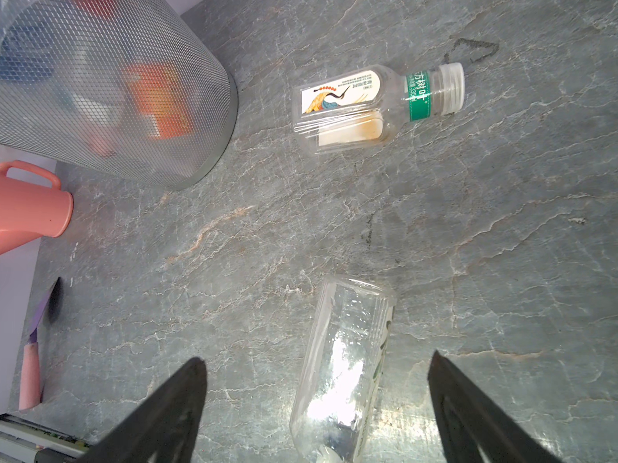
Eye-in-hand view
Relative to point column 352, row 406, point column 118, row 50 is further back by 5.5 cm.
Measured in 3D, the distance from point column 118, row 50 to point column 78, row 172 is 47.1 cm.
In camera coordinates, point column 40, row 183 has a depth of 59.1 cm.
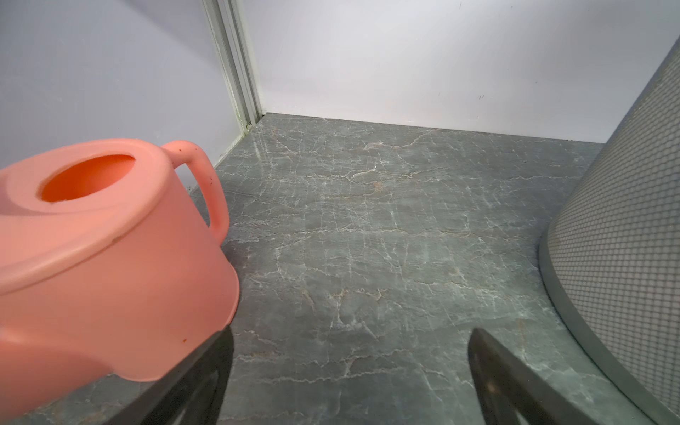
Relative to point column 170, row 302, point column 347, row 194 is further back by 15.4 cm.
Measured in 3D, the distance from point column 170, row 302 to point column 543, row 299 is 27.1 cm.
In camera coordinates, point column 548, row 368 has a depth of 16.5 cm.
